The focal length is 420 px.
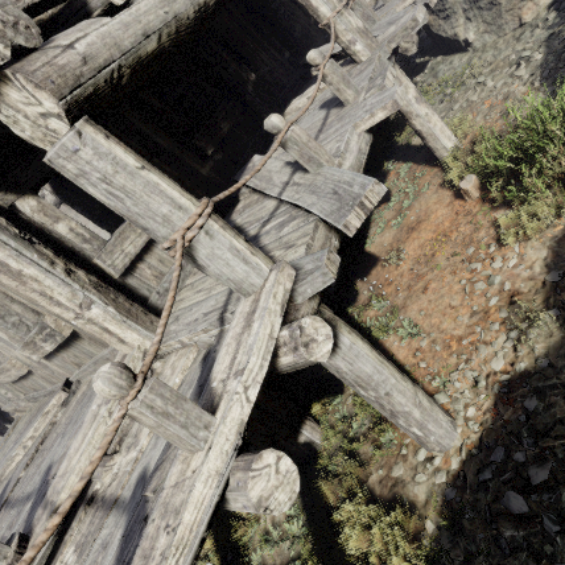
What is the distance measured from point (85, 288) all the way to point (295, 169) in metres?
2.56

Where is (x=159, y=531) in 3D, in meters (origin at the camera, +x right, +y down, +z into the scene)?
(-0.66, 1.35, 2.35)

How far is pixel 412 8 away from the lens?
19.4 feet

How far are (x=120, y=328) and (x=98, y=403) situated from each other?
0.78 meters

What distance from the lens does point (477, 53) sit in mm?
8329

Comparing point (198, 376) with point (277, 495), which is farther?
point (198, 376)

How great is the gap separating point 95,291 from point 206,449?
2642mm

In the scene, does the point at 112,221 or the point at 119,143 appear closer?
the point at 119,143

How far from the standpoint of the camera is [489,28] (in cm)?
807

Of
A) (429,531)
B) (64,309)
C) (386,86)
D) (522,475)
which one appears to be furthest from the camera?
(386,86)

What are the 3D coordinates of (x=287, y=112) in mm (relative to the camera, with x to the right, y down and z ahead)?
(102, -2869, 7183)

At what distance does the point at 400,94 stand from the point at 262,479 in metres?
3.99

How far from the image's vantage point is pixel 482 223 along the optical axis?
546 centimetres

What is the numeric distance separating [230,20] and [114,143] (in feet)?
22.0

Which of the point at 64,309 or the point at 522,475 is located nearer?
the point at 522,475

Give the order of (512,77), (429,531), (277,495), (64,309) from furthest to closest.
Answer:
1. (512,77)
2. (64,309)
3. (429,531)
4. (277,495)

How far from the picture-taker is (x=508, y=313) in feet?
14.4

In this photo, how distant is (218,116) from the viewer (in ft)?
21.9

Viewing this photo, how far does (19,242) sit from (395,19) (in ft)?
19.1

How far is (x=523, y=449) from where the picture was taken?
3.51 metres

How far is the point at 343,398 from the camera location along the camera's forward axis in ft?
18.8

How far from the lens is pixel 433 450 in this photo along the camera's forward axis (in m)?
4.14

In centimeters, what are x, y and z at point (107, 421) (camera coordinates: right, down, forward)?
(-164, 132, 415)
